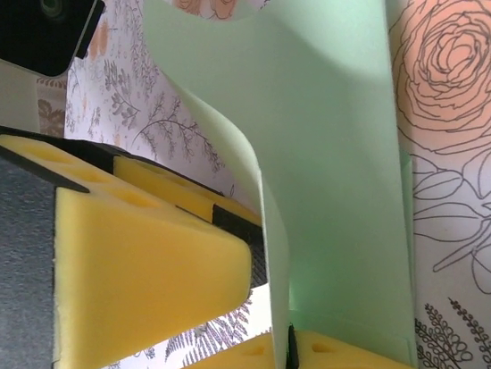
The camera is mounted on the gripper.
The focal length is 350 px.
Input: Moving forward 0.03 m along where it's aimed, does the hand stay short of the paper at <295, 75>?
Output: Yes.
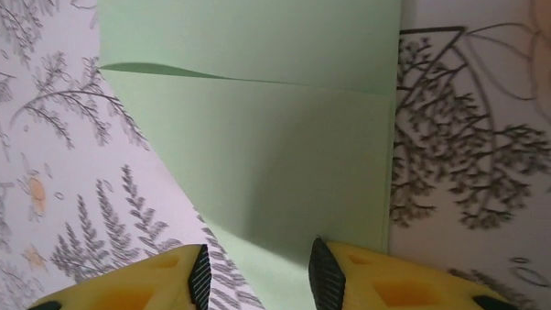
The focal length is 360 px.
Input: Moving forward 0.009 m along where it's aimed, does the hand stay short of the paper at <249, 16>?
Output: Yes.
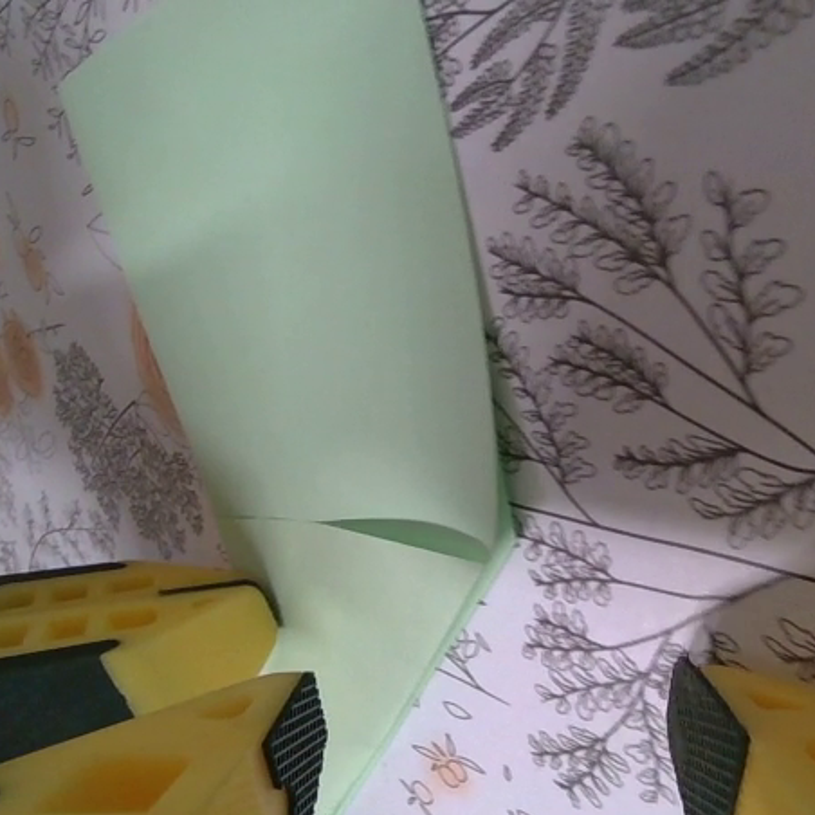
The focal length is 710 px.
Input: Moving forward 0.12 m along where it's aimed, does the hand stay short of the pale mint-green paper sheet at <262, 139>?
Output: No.
